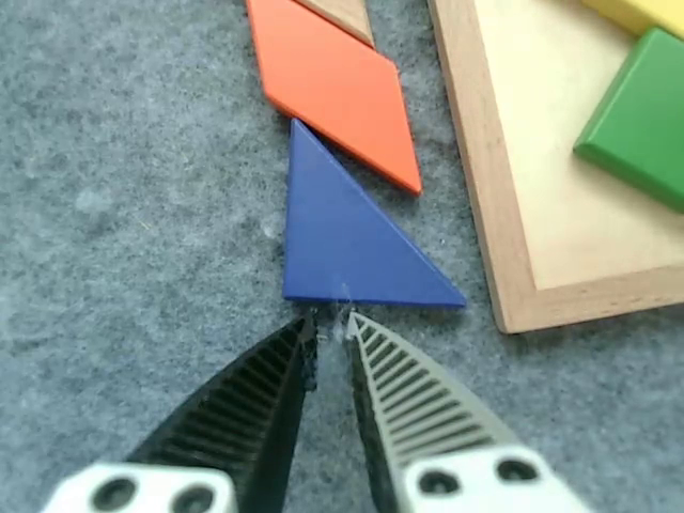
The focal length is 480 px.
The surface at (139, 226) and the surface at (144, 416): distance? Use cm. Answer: Approximately 5.3 cm.
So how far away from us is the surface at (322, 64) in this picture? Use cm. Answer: Approximately 12.6 cm.
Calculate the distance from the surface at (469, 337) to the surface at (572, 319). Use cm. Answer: Approximately 2.5 cm.
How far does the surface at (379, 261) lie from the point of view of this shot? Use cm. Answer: Approximately 12.2 cm.
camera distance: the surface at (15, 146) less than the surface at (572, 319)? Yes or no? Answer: No.
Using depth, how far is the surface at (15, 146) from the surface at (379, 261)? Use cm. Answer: Approximately 11.0 cm.
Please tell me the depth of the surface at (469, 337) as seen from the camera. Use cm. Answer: Approximately 12.9 cm.
